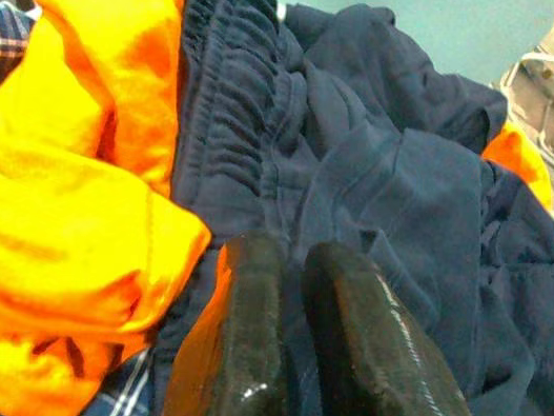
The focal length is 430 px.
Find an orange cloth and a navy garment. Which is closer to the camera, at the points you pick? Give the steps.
Orange cloth: at (511, 150), depth: about 25.6 cm
Navy garment: at (324, 132), depth: about 17.9 cm
Comparison: 17.9 < 25.6
Closer: navy garment
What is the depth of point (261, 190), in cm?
15.8
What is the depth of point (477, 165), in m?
0.219
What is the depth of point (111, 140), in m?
0.128
